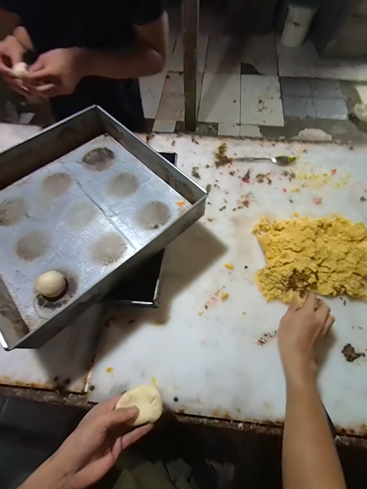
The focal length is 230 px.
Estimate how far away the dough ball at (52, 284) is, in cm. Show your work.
Edge pixels: (34, 284), (66, 284)
Actual size across the view ≈ 6.0 cm
Apparent size = 66 - 34 = 32 px
Distance from the camera = focal length * actual size / apparent size = 230 * 6.0 / 32 = 43.1 cm
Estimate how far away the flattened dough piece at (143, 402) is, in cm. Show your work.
Edge pixels: (115, 407), (163, 407)
Actual size across the view ≈ 7.4 cm
Apparent size = 163 - 115 = 48 px
Distance from the camera = focal length * actual size / apparent size = 230 * 7.4 / 48 = 35.5 cm
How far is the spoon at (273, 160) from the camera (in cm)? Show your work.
Edge pixels: (232, 160), (295, 160)
Actual size across the view ≈ 18.2 cm
Apparent size = 295 - 232 = 63 px
Distance from the camera = focal length * actual size / apparent size = 230 * 18.2 / 63 = 66.4 cm
